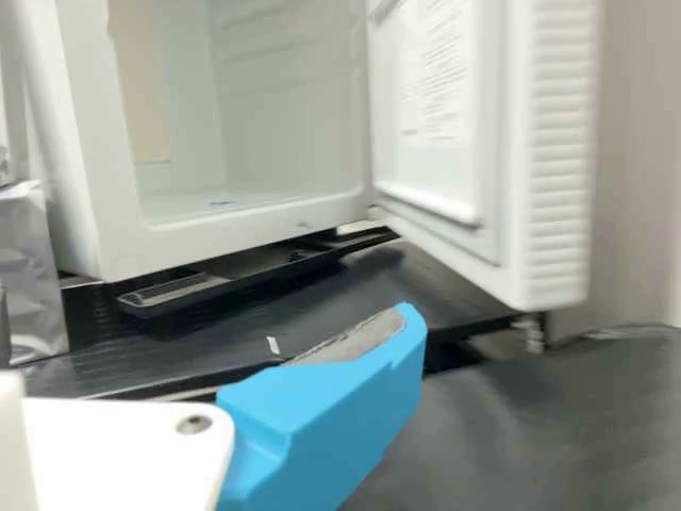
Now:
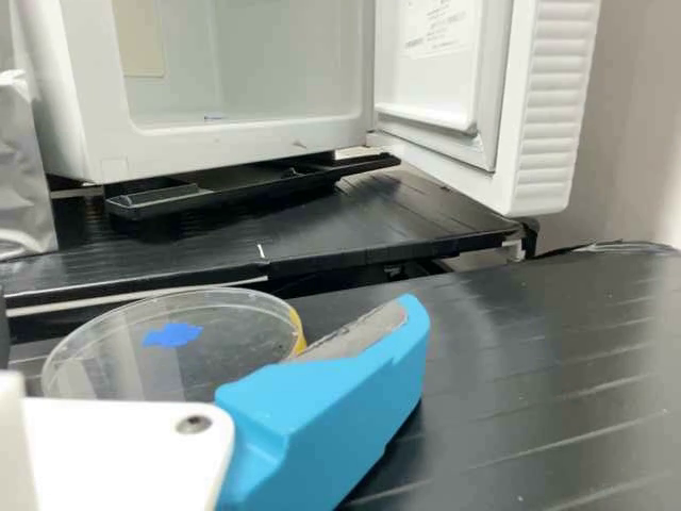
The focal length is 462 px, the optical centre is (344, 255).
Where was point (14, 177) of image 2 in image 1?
[27, 283]
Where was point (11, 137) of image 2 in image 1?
[25, 245]
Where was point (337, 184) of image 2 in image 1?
[342, 261]
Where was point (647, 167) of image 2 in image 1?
[649, 246]
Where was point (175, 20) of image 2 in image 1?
[181, 109]
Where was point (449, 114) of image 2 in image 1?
[452, 205]
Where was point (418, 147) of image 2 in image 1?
[421, 229]
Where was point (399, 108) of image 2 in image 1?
[400, 189]
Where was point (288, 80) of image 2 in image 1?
[291, 160]
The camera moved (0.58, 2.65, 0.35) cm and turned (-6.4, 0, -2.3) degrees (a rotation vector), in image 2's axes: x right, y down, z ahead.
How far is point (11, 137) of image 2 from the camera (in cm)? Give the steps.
Match in image 1: (25, 245)
Lens distortion: small
Without the rotation = (25, 245) rotated by (6.4, 0, 2.3) degrees = (23, 180)
Disparity in y = 180 - 137 = 43 px
Pixels from centre = 180 - 255 = -75 px
Depth = (focal length * move down - pixels from centre * move ahead) / disparity = (462 * 2.65 - (-75) * 0.35) / 43 = (1224.3 - (-26.25)) / 43 = 1250.55 / 43 = 29.1 cm
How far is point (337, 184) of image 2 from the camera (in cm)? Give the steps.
Match in image 1: (342, 261)
Lens distortion: small
Without the rotation = (342, 261) rotated by (6.4, 0, 2.3) degrees = (343, 209)
Disparity in y = 209 - 184 = 25 px
Pixels from centre = 209 - 255 = -46 px
Depth = (focal length * move down - pixels from centre * move ahead) / disparity = (462 * 2.65 - (-46) * 0.35) / 25 = (1224.3 - (-16.1)) / 25 = 1240.4 / 25 = 49.6 cm
